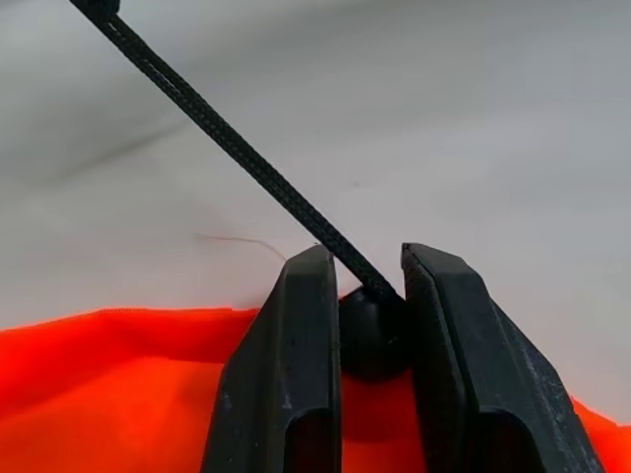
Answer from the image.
Operator: Please tell me the depth of the spot at pixel <219, 421> as seen from the camera.
Robot: 6.4 centimeters
Operator: Depth of the spot at pixel <78, 453> from the viewer?
Robot: 9.5 centimeters
Operator: From this vantage point, how far off is the spot at pixel <320, 312>?
Robot: 7.4 centimeters
Operator: How far does the camera sit from the spot at pixel <222, 241>?
Robot: 11.9 centimeters
